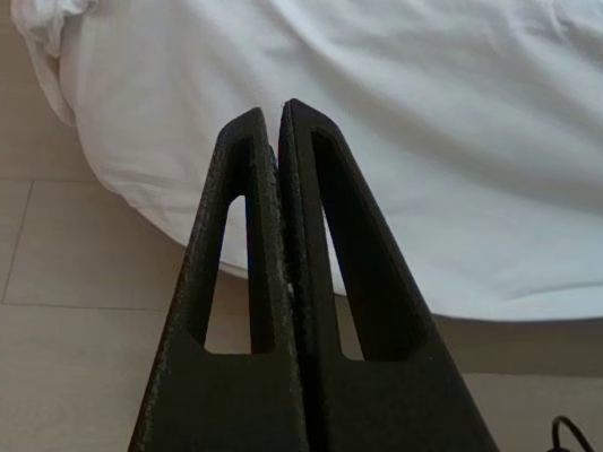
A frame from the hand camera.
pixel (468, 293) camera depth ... 57.3 centimeters
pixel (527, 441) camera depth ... 85.4 centimeters
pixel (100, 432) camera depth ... 78.2 centimeters
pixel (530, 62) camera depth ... 45.7 centimeters
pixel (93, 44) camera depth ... 45.7 centimeters
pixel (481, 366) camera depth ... 89.1 centimeters
